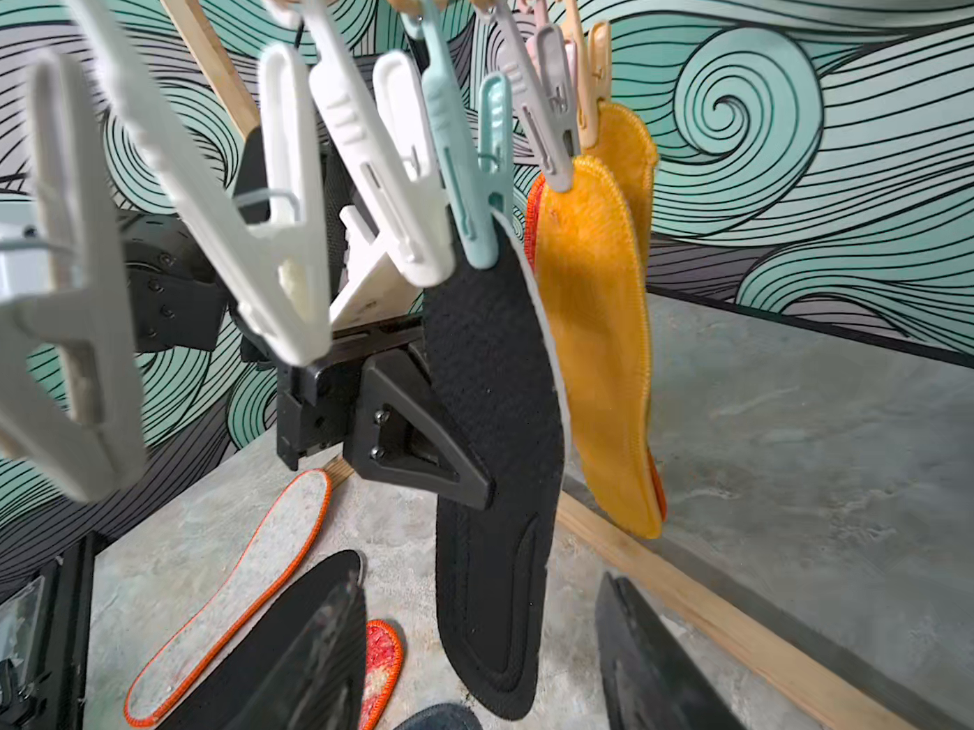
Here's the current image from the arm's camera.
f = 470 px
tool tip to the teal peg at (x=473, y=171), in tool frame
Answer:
0.1 centimeters left, 7.3 centimeters up and 9.5 centimeters forward in the hand's frame.
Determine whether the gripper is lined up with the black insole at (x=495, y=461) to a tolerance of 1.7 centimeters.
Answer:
no
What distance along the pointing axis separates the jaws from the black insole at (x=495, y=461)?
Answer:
About 9.4 centimeters, forward only.
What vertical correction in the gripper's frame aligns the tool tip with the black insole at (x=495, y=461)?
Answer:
The gripper's vertical error to the black insole at (x=495, y=461), expressed in its own frame, is 3.0 centimeters down.
